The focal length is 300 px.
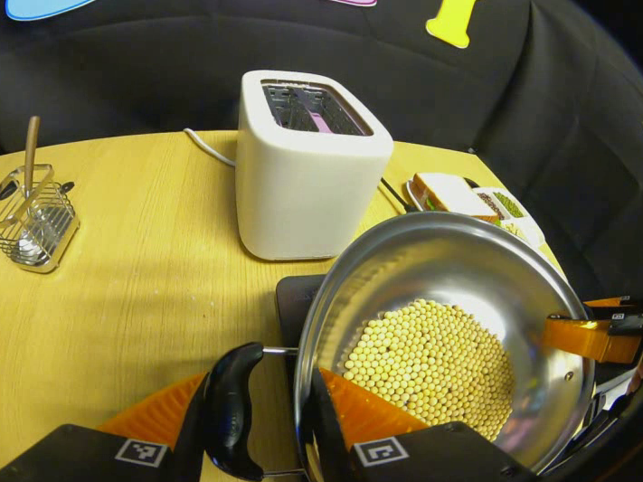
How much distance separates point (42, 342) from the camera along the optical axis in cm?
16.9

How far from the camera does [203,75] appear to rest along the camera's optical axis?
1.412 feet

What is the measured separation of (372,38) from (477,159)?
1.207 ft

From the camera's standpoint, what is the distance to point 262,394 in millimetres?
201

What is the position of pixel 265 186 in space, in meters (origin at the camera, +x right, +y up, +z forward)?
(-0.042, 0.047, 0.218)

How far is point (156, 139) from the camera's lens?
422mm

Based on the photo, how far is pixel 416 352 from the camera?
0.198m

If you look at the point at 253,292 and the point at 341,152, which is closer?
the point at 341,152

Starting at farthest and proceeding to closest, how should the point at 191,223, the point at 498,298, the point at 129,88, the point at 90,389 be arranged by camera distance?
the point at 129,88
the point at 191,223
the point at 498,298
the point at 90,389

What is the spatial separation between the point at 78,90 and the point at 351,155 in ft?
1.825

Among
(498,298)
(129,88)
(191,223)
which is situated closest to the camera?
(498,298)

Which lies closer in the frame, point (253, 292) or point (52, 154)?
point (253, 292)

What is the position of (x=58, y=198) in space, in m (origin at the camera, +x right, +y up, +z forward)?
(-0.286, 0.057, 0.222)

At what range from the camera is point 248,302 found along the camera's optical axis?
26.5 centimetres

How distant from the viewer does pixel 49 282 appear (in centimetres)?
21.2

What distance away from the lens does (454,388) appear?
17.9 cm

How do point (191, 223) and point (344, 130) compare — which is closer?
point (344, 130)

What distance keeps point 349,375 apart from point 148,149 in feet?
1.523

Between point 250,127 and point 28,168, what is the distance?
248 millimetres

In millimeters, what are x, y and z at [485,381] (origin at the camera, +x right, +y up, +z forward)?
(144, -128, 187)

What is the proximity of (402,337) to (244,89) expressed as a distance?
0.286 meters

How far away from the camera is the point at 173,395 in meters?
0.095

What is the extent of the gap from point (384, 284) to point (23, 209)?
0.330 meters
